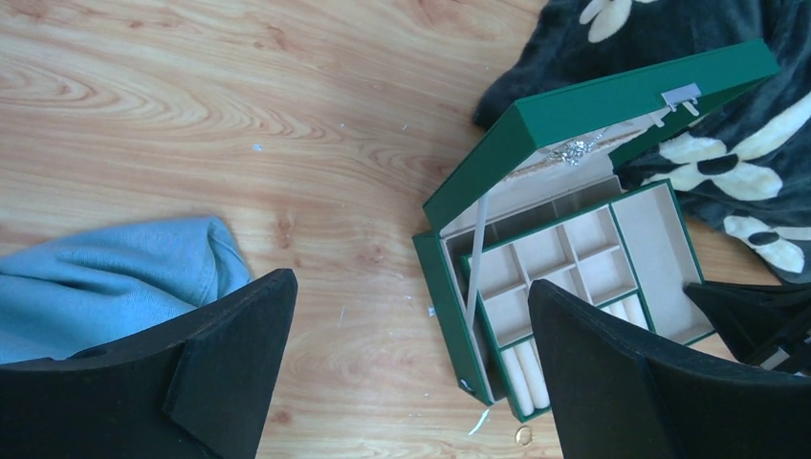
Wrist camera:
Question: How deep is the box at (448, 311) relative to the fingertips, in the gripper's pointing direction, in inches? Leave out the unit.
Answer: 5

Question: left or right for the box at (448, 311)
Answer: right

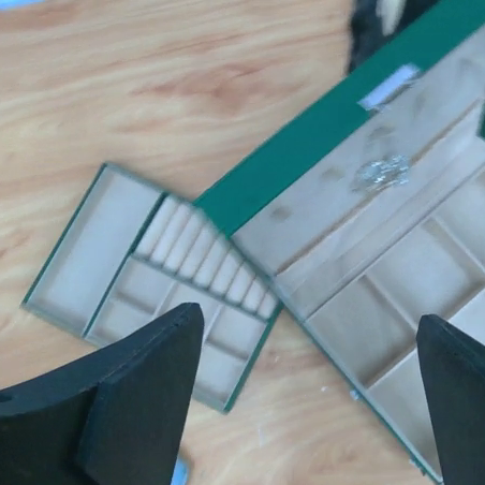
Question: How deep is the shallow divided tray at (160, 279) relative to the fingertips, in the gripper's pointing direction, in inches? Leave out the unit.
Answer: 7

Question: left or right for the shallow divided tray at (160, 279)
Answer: left

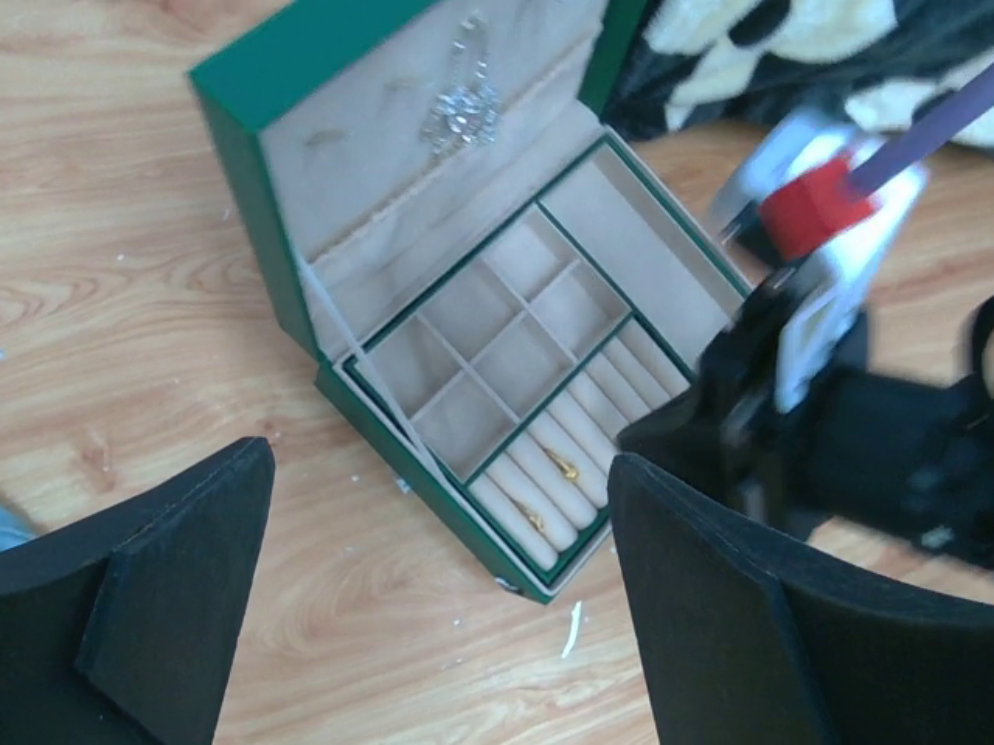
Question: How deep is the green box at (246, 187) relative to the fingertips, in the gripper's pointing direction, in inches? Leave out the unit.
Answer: 4

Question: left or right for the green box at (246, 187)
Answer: left

